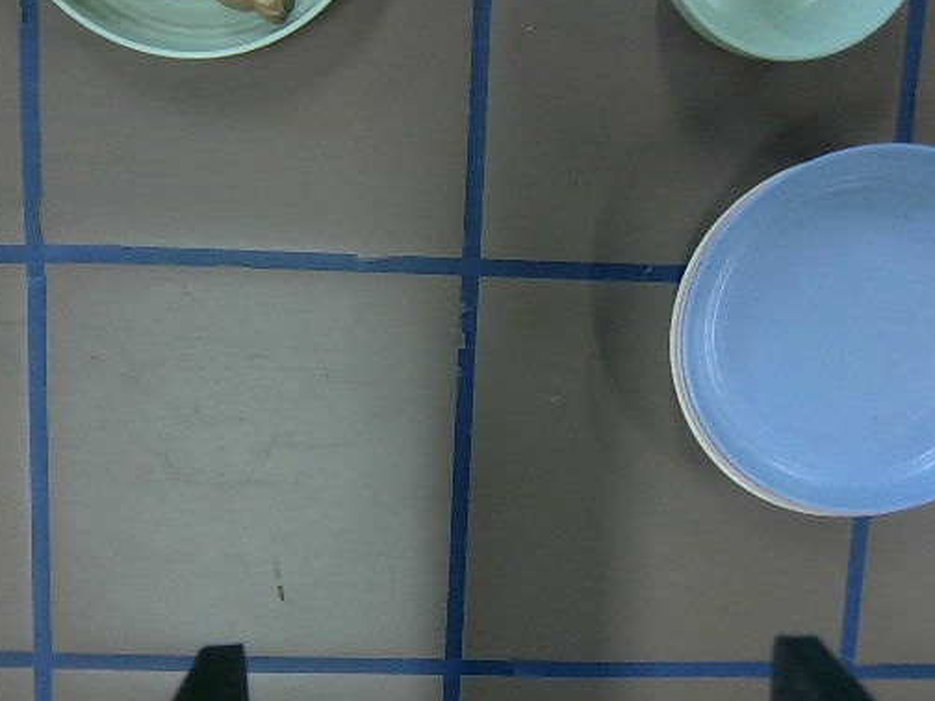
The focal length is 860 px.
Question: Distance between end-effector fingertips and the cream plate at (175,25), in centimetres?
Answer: 40.4 cm.

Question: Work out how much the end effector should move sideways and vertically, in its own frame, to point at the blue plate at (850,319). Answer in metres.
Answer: 0.221 m to the right, 0.038 m up.

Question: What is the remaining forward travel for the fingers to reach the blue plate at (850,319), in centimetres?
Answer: 34.0 cm.

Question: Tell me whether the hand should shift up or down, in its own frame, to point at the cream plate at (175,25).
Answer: Up.

